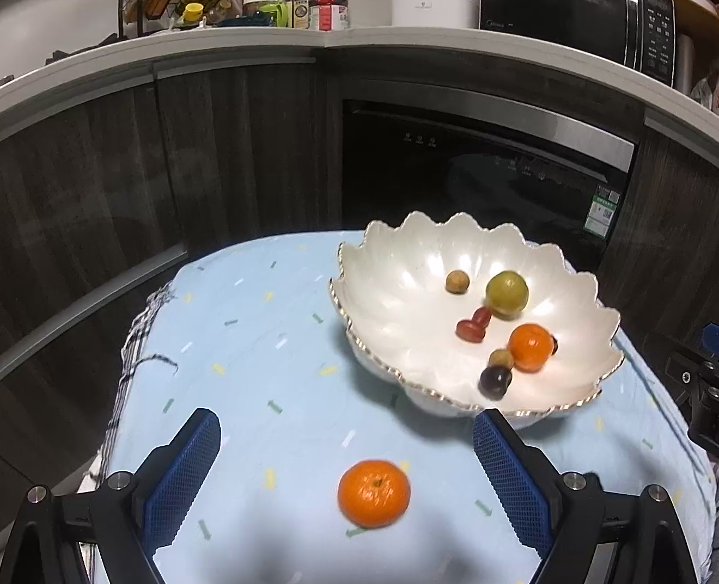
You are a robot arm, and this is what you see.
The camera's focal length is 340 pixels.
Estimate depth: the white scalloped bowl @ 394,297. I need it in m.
about 0.356 m

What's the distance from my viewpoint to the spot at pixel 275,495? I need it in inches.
about 7.5 in

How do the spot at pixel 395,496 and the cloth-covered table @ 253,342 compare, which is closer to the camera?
the spot at pixel 395,496

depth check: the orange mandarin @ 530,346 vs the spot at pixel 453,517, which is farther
the orange mandarin @ 530,346

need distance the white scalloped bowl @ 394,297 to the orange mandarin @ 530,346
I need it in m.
about 0.150 m

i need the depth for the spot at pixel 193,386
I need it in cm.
about 25.7 cm

